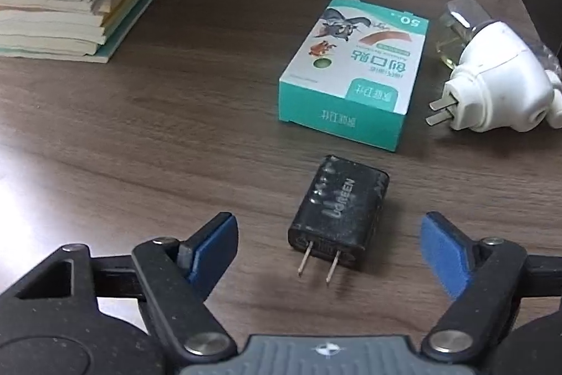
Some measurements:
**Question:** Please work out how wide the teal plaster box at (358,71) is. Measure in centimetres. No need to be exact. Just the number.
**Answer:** 7

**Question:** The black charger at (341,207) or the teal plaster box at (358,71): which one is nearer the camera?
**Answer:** black charger

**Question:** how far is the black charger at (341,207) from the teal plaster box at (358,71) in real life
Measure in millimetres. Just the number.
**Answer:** 83

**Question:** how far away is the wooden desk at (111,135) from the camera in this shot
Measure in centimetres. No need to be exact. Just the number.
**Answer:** 23

